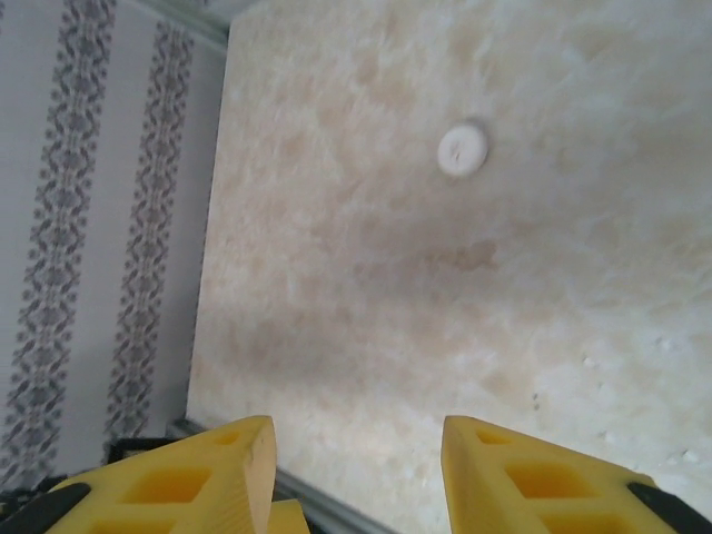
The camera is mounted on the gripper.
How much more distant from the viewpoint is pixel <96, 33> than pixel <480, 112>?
10.6in

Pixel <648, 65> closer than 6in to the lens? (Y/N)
N

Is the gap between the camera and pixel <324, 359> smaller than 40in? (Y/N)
Y

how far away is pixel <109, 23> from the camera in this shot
27.5in

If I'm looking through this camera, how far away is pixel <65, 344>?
26.3in

